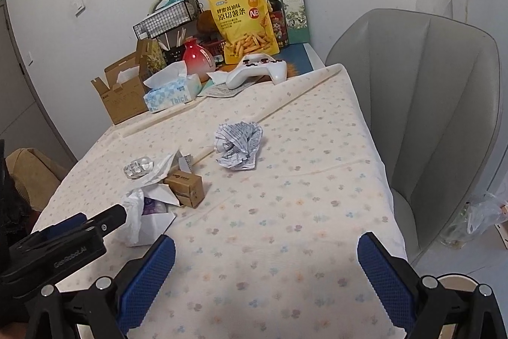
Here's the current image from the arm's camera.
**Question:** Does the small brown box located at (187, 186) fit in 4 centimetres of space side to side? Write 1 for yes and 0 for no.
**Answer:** 0

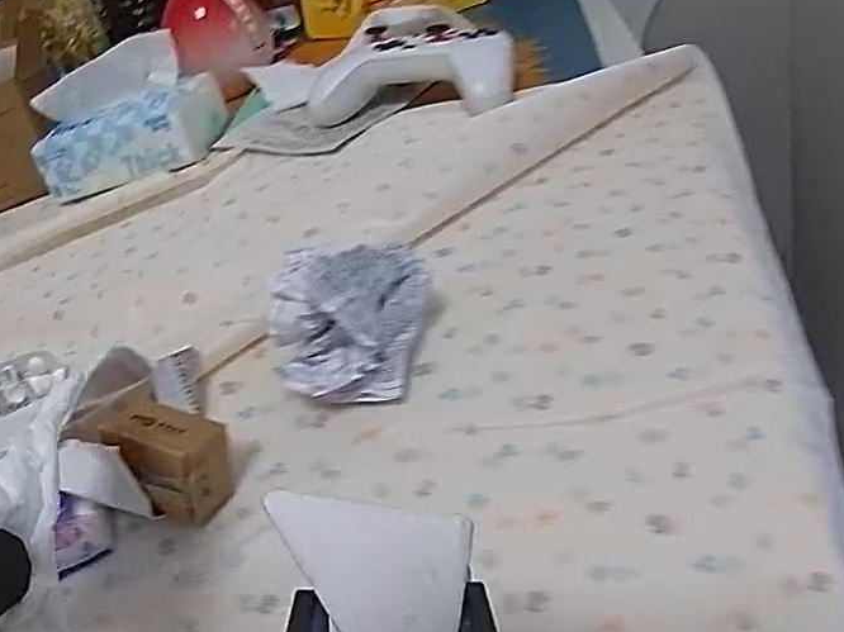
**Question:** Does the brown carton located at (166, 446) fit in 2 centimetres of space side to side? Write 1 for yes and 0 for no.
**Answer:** 0

